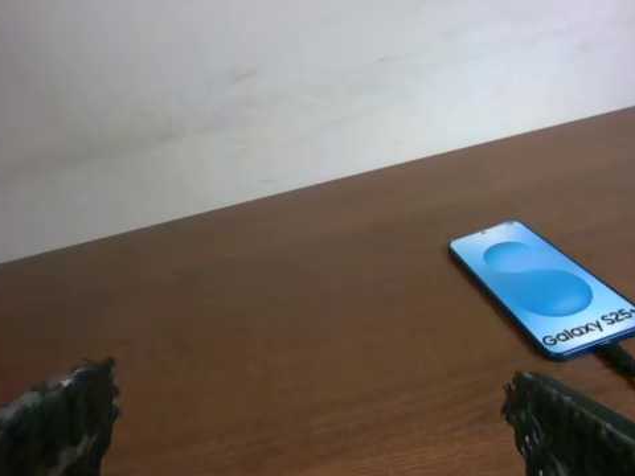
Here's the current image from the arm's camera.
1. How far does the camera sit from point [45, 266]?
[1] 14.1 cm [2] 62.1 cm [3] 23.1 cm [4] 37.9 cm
2
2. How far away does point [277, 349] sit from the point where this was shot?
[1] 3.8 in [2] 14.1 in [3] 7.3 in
2
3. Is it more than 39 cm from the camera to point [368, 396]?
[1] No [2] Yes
1
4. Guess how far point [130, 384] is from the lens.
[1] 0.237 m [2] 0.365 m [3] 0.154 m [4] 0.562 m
2
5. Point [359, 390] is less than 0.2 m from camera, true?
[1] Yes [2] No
2
